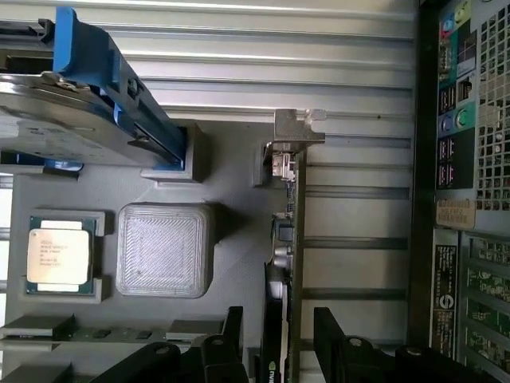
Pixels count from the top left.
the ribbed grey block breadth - 2.9 centimetres.
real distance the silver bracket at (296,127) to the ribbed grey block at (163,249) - 6.4 centimetres.
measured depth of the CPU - 21.6 centimetres.
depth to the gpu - 16.5 centimetres.
